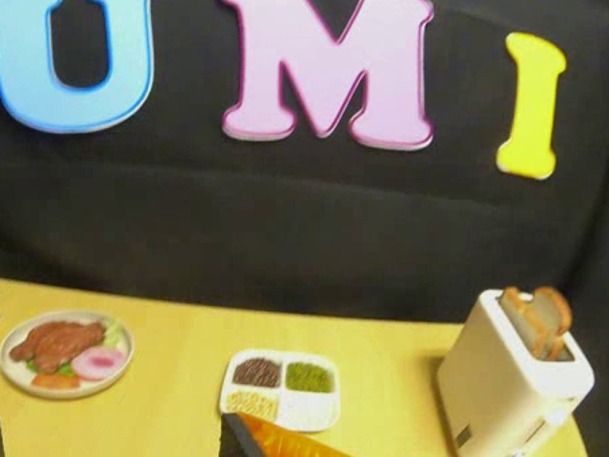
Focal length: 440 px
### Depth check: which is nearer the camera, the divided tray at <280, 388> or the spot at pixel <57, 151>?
divided tray at <280, 388>

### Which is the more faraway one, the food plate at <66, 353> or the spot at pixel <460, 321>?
spot at pixel <460, 321>

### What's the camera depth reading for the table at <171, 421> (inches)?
19.1

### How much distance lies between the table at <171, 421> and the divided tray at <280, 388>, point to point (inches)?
6.1

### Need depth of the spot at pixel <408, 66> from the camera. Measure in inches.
27.6

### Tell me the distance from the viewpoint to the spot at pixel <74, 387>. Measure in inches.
19.0

